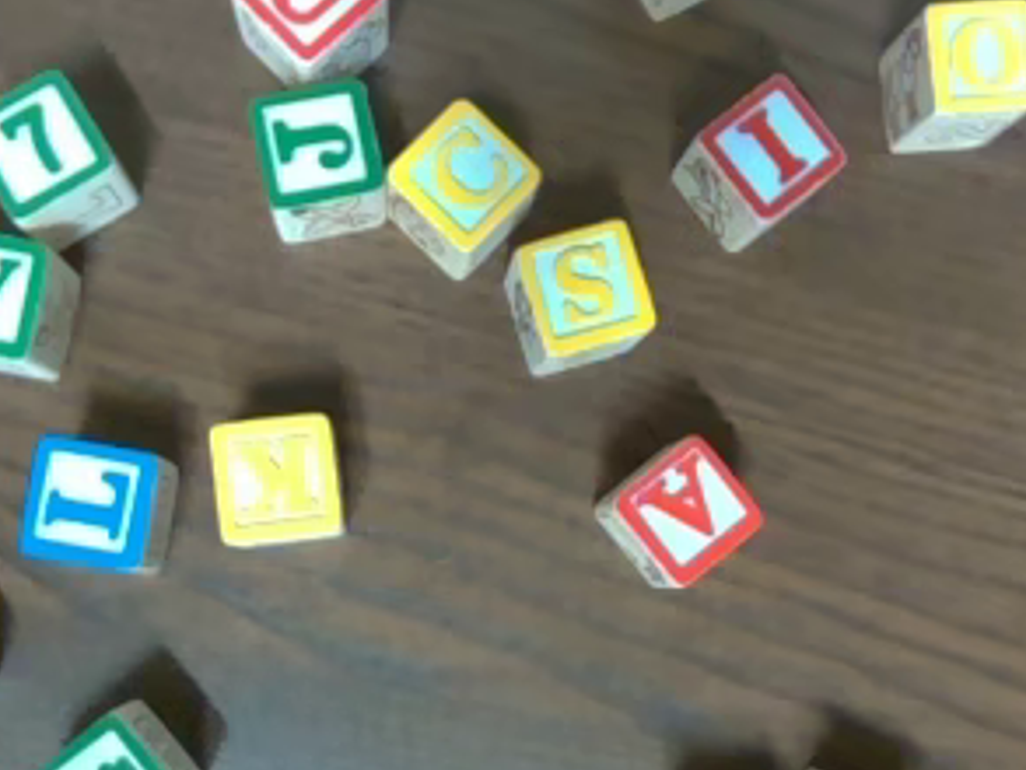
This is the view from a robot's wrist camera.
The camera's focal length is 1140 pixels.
1. If someone pokes the right side of the pale-yellow-topped wooden cube located at (x=463, y=176) from the camera's perspective, does it slide closer or farther with respect to the blue-framed cube located at (x=106, y=488)?
closer
2. Would it be wrong to deny that the pale-yellow-topped wooden cube located at (x=463, y=176) is to the right of the blue-framed cube located at (x=106, y=488), from the camera's perspective?
yes
3. Treating the image as a 2D array with row 0 at the bottom, is the pale-yellow-topped wooden cube located at (x=463, y=176) in a higher-numbered row than the blue-framed cube located at (x=106, y=488)?
yes
